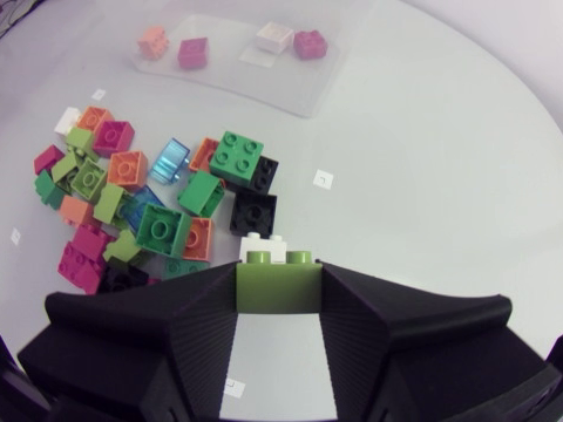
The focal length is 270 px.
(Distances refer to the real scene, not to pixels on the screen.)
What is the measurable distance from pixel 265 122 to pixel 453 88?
282 mm

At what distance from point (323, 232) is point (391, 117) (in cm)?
15.4

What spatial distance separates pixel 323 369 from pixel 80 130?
1.004 feet

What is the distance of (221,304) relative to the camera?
2.91 inches

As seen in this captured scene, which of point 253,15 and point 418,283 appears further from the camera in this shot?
point 418,283

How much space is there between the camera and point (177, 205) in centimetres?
21.6

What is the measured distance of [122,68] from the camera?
258 mm

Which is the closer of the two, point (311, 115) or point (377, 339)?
point (377, 339)

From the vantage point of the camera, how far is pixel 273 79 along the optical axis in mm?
209

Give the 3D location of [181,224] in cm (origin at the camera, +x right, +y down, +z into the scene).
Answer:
(-6.6, 0.9, 16.7)

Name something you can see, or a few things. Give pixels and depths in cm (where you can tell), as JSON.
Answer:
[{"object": "lime brick", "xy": [278, 281], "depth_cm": 9.1}, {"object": "white brick", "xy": [258, 245]}, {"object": "container", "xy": [235, 76], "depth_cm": 22.4}]

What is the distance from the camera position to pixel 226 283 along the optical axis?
0.080 metres

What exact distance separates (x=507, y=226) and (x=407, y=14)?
1.305 feet

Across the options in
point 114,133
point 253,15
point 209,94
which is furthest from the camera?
point 209,94

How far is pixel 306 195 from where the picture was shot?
0.229 m

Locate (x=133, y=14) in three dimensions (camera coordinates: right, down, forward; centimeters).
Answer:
(-13.3, -17.2, 16.0)

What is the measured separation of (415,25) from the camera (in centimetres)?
33.9

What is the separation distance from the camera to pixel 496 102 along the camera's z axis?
30.5cm
